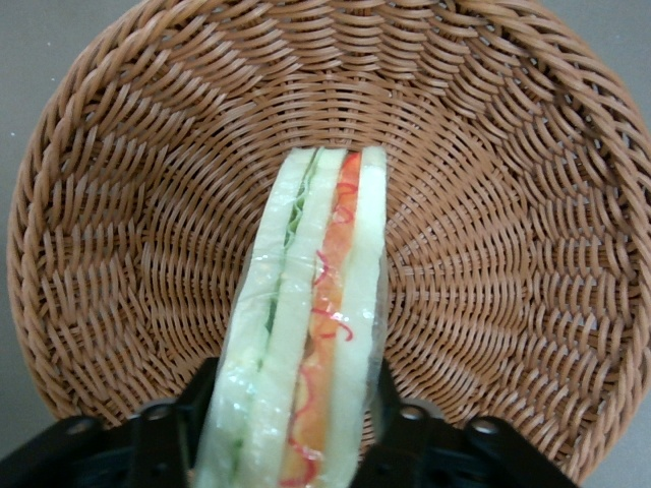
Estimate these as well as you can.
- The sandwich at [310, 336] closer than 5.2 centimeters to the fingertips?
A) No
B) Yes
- B
